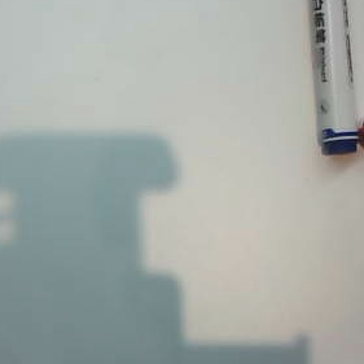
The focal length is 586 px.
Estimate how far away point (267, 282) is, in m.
0.268
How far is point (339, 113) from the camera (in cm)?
26.3
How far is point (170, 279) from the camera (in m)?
0.270
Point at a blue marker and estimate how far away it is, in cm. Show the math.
Location: (325, 11)
Endpoints: (310, 11), (347, 8)
Apparent size = sqrt((347 - 310)**2 + (11 - 8)**2) = 37 px
Physical size ~ 1.6 cm
Depth = focal length * physical size / apparent size = 586 * 1.6 / 37 = 25.3 cm
